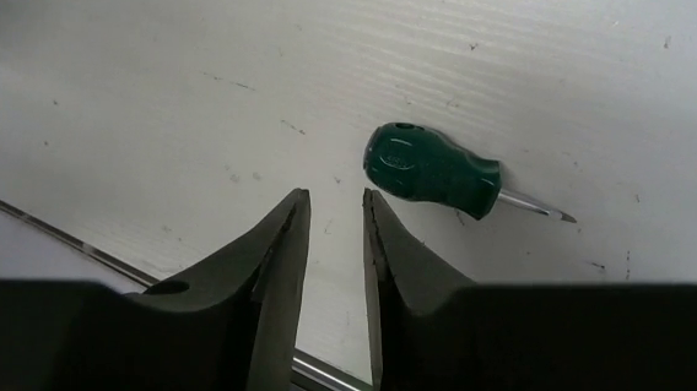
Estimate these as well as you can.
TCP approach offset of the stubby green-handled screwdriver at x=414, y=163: 4.5 cm.
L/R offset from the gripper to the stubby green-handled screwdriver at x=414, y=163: Right: 3.1 cm.
